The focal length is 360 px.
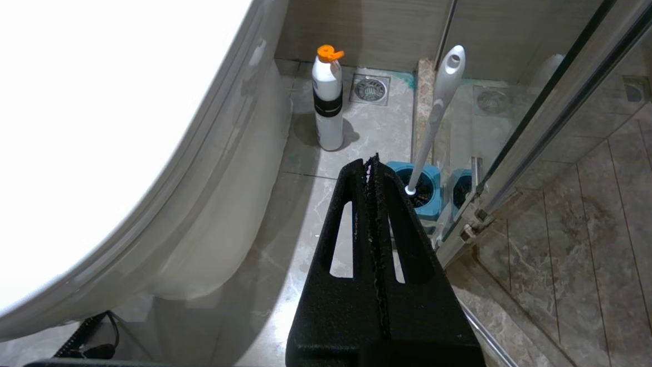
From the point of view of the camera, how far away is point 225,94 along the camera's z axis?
0.41 metres

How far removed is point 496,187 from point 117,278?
384mm

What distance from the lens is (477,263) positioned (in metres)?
0.67

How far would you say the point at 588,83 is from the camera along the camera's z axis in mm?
236

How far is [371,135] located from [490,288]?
0.41 m

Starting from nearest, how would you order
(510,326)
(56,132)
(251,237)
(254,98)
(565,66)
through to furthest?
(565,66) < (56,132) < (254,98) < (510,326) < (251,237)

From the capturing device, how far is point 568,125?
0.26 meters

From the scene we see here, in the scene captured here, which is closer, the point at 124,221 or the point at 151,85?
the point at 124,221

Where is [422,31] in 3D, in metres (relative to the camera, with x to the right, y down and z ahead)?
(0.222, -0.348, 0.820)

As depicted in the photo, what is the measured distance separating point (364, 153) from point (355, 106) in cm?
13.9

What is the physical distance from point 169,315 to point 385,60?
0.76 metres

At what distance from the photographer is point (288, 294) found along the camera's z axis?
27.06 inches

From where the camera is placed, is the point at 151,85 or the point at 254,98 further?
the point at 254,98

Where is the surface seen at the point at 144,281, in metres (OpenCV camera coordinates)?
(-0.203, 0.110, 0.397)

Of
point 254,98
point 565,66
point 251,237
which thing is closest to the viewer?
point 565,66

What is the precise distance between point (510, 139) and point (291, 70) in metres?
0.72

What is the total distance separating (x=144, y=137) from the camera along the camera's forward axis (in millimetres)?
343

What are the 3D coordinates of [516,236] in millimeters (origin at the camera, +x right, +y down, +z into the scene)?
(375, 103, 692)

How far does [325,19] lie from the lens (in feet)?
2.77

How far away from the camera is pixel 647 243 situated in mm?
681

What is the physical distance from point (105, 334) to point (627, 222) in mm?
1045

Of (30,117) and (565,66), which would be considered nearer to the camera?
(565,66)

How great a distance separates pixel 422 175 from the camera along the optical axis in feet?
1.98
